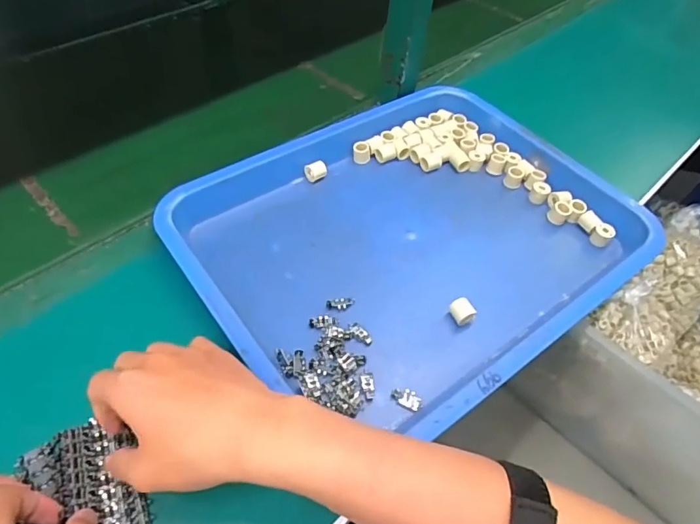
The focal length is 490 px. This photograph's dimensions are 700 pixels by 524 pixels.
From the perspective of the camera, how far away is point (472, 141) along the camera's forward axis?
0.604 meters

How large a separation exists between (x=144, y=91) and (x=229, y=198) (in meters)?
0.425

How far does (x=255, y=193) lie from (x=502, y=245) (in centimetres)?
27.7

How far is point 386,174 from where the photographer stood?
1.908 feet

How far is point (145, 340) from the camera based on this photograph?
48.6cm

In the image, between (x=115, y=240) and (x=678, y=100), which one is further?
(x=678, y=100)

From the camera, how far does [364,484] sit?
255 millimetres

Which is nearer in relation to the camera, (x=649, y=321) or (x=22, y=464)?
(x=22, y=464)

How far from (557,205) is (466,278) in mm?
148

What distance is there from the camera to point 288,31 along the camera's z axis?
0.898 m

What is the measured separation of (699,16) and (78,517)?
131.4 centimetres

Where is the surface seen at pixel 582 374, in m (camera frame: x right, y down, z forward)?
(0.477, 0.232, 0.998)

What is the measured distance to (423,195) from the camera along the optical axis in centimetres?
56.2

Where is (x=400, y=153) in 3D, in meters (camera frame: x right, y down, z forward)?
(0.062, -0.132, 0.591)

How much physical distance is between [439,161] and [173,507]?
44.1 cm

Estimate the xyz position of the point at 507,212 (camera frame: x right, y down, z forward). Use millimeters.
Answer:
(182, -57, 560)

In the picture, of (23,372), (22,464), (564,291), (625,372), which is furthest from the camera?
(625,372)

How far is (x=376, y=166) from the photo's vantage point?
58.9 centimetres

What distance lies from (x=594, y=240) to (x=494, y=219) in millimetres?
108

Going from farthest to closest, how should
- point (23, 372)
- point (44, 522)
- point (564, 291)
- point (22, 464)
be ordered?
1. point (564, 291)
2. point (23, 372)
3. point (22, 464)
4. point (44, 522)

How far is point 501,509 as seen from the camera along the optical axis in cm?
24.6

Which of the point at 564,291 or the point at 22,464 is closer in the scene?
the point at 22,464

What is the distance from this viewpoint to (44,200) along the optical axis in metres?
0.528
